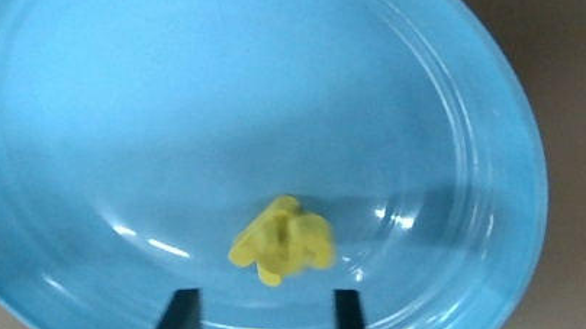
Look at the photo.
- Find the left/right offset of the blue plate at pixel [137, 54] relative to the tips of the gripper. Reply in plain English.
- The off-center distance of the blue plate at pixel [137, 54] from the gripper centerline is 38 millimeters to the left.
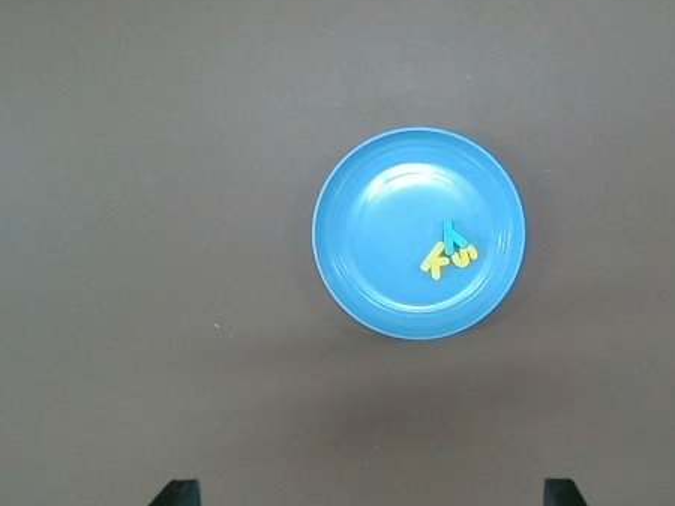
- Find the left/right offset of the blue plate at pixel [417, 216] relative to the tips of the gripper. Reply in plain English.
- The off-center distance of the blue plate at pixel [417, 216] from the gripper centerline is 16 millimeters to the right.
